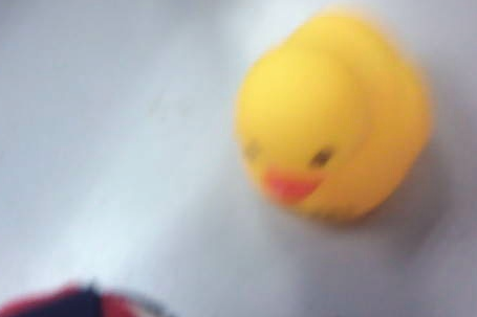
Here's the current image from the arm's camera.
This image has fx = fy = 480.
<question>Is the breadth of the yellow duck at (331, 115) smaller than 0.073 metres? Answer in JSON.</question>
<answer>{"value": true}</answer>
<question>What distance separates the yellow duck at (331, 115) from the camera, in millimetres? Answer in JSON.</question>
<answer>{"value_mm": 91}</answer>
